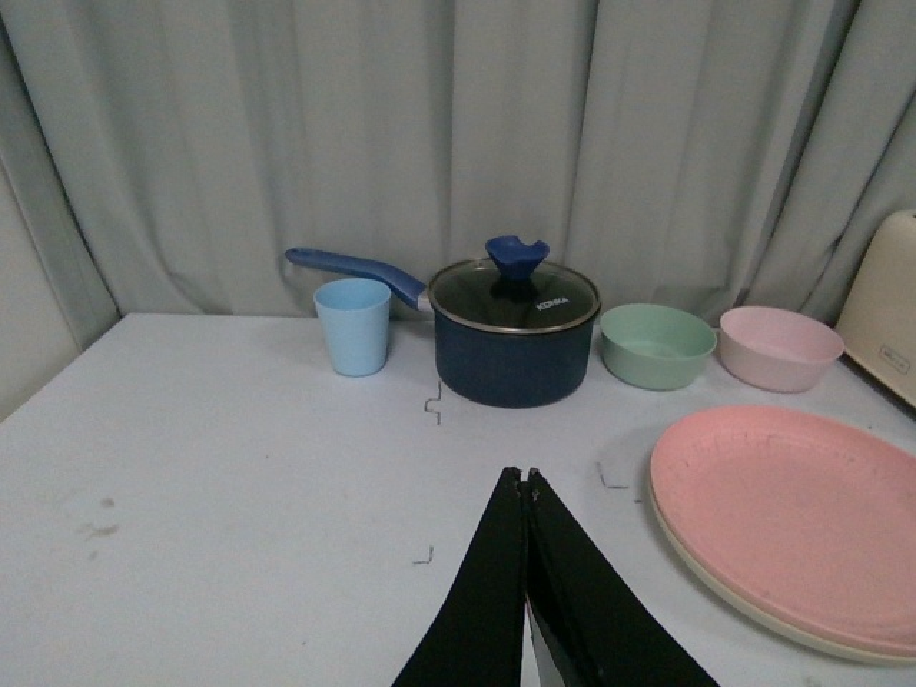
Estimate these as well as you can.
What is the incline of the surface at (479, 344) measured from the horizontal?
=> About 83°
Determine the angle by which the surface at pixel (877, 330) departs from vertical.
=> About 3°
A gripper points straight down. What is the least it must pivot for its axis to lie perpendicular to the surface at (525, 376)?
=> About 84°
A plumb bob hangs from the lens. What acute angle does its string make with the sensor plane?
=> About 31°
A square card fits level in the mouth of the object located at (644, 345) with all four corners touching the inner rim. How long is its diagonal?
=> About 113 mm
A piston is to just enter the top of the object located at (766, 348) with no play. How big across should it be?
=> About 113 mm
